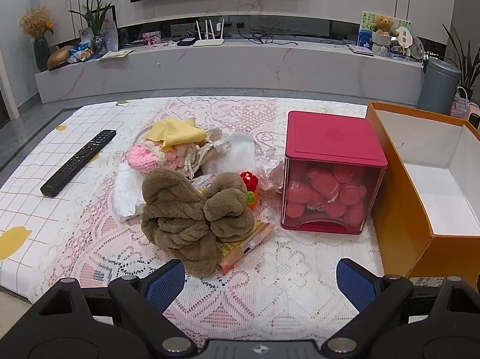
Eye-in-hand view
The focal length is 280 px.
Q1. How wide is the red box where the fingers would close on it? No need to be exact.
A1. 117 millimetres

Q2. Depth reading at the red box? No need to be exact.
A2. Looks like 323 millimetres.

